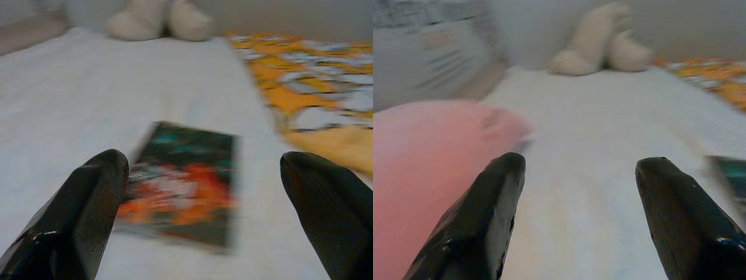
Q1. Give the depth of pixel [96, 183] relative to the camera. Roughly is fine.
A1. 0.07 m

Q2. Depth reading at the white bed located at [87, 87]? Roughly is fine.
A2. 0.58 m

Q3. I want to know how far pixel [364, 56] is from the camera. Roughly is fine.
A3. 0.88 m

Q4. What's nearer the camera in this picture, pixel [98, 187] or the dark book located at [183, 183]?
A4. pixel [98, 187]

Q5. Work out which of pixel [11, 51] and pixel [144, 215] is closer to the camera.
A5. pixel [144, 215]

